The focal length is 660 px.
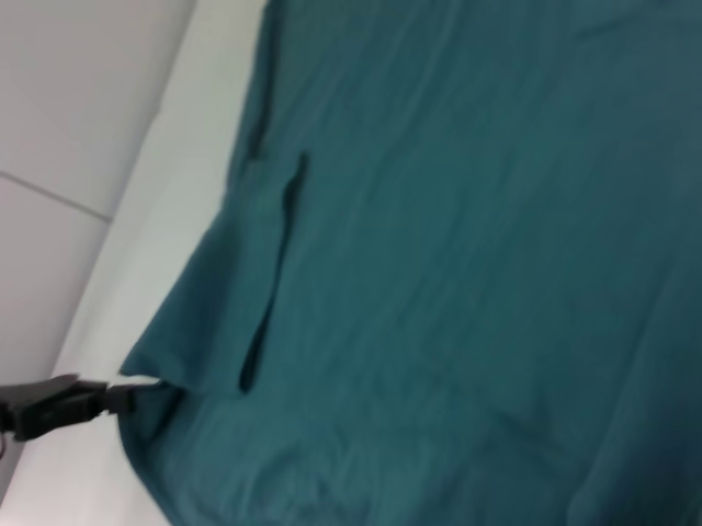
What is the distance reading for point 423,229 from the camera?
0.350 meters

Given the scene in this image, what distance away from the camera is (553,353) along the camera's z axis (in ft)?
0.848

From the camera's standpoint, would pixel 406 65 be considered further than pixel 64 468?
No

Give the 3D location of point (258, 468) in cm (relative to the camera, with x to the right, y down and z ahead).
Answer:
(-5.7, 11.7, 38.6)

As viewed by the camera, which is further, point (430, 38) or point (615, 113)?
point (430, 38)

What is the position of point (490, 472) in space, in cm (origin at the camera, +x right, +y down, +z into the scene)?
(5.2, 8.0, 25.8)

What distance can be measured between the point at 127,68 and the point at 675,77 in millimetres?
831

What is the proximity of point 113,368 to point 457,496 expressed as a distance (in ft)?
1.632

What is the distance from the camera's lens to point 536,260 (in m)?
0.282

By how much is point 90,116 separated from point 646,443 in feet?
2.829

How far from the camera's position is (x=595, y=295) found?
0.254m

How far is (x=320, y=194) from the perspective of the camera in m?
0.452

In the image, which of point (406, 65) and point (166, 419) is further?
point (166, 419)

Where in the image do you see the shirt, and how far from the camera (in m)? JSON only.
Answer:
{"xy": [461, 275], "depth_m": 0.314}

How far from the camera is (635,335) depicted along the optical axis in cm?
23.5

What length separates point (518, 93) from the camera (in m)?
0.333

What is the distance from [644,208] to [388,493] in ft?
0.526

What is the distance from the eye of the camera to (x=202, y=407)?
473 mm
